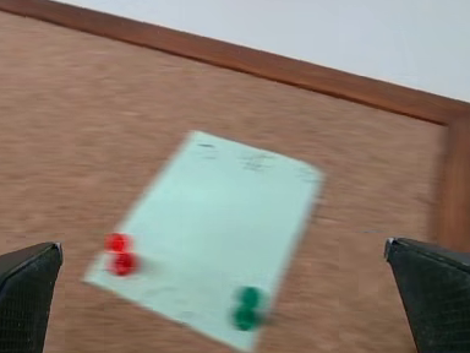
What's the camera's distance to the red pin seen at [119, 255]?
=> about 13.4 centimeters
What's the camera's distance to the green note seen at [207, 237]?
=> about 14.6 centimeters
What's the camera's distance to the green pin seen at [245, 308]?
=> about 13.0 centimeters
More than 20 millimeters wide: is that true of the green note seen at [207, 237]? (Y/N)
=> Y
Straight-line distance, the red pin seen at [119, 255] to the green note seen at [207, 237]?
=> about 2.8 centimeters
